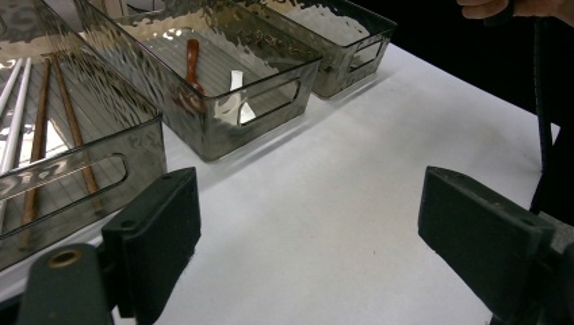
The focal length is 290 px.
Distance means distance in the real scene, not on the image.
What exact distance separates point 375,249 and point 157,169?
0.195 m

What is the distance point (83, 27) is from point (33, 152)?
187 millimetres

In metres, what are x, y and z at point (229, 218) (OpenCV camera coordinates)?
(-0.049, 0.047, 0.248)

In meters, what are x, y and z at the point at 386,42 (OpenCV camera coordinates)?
(0.147, -0.177, 0.432)

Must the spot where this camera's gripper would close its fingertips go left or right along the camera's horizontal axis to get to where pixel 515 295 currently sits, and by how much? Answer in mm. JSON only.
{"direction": "right", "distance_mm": 42}

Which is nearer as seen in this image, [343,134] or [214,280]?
[214,280]

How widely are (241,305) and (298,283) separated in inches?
1.77

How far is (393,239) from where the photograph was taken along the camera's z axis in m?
0.265

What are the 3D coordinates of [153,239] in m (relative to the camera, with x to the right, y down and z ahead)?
(-0.031, 0.018, 0.068)

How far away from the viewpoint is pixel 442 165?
1.146 feet

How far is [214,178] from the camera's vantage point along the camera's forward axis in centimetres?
27.4

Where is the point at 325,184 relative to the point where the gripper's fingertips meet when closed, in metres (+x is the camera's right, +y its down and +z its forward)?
(0.029, 0.015, 0.181)

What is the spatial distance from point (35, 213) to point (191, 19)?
34.7 centimetres

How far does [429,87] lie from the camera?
47.9 cm

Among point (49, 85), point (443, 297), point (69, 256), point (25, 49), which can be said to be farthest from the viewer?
point (25, 49)

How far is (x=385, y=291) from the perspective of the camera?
231mm

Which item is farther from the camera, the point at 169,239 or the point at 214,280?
the point at 214,280

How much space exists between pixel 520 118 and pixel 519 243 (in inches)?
20.76

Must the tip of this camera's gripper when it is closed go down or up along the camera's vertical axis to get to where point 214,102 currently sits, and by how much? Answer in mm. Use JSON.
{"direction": "up", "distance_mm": 55}

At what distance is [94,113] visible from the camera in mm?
298

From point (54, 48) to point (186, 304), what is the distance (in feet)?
1.126

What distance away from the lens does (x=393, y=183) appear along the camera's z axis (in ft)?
1.029

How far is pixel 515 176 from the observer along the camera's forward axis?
36.2cm

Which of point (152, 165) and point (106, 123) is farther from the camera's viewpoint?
point (106, 123)

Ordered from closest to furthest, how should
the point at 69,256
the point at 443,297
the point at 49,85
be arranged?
the point at 69,256 < the point at 443,297 < the point at 49,85

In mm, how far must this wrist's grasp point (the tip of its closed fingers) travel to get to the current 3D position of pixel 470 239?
55

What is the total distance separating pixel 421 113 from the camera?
1.382ft
